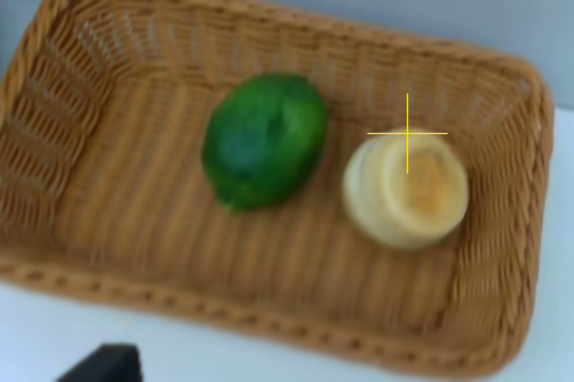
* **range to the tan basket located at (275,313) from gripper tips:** 22.5 cm
